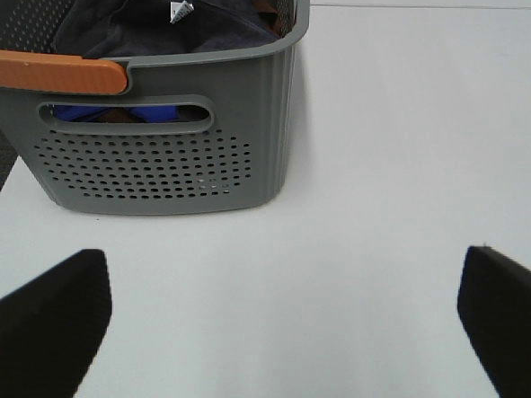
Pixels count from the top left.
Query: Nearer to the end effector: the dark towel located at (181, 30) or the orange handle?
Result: It would be the orange handle.
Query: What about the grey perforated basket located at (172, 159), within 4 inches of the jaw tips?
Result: Nope.
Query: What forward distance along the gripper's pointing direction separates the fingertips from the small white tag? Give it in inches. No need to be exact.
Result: The small white tag is 14 inches ahead.
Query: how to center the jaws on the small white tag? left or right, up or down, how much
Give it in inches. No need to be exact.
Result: The move is 4 inches left and 2 inches up.
